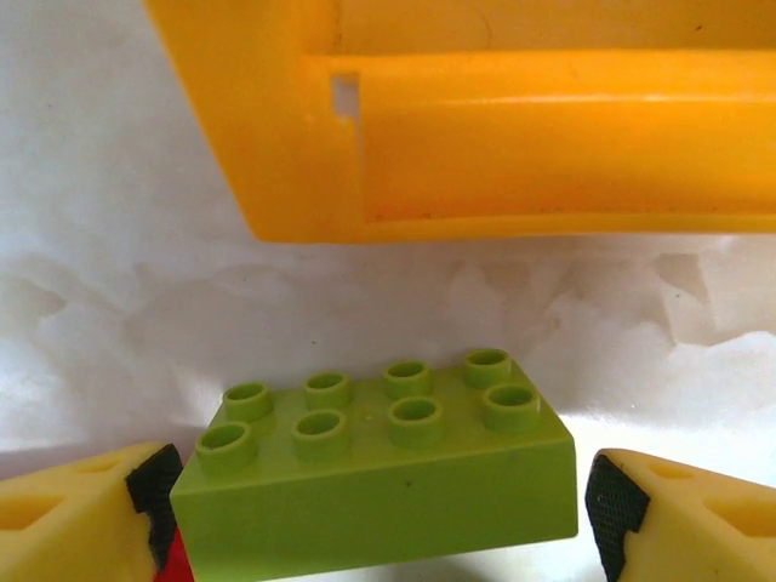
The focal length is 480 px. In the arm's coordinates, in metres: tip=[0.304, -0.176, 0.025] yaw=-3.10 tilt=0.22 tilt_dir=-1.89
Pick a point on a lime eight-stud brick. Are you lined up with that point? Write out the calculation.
Lime eight-stud brick: at (414, 463)
Where the gripper would land: (384, 469)
Gap right in the picture ≈ 0.004 m
Gap up in the picture ≈ 0.014 m
Picture right, in the arm's axes = (cos(yaw), sin(yaw)) = (cos(-3.10), sin(-3.10)) = (-0.999, -0.042)
Picture up, in the arm's axes = (-sin(yaw), cos(yaw)) = (0.042, -0.999)
Move = gap right · picture right + gap up · picture up = 0.004 · (-0.999, -0.042) + 0.014 · (0.042, -0.999) = (-0.003, -0.014) m
Target = tip + move = (0.304, -0.176) + (-0.003, -0.014) = (0.301, -0.190) m
Length of the move = √((-0.003)² + (-0.014)²) = 0.014 m
Lined up (within 0.02 m)? 0.014 < 0.02, so yes
